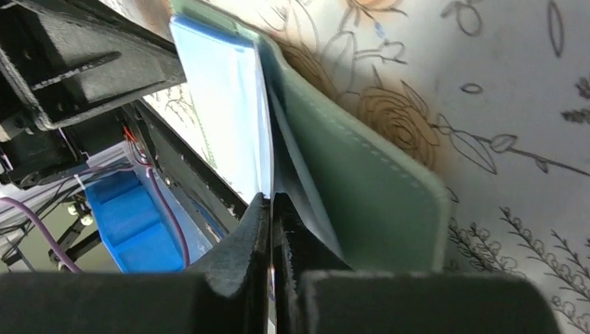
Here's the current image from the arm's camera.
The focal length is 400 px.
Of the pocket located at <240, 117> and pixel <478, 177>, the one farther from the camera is the pocket located at <240, 117>.
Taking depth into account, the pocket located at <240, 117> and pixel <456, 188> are 4 inches apart.
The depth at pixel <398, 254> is 5 inches.
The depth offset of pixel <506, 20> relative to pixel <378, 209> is -2 inches.
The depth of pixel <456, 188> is 4 inches.
